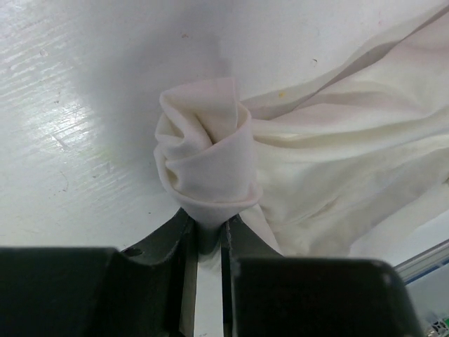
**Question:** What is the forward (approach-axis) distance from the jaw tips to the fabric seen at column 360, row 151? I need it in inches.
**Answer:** 1.0 inches

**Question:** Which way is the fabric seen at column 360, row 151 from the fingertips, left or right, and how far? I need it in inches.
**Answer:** 3.3 inches to the right

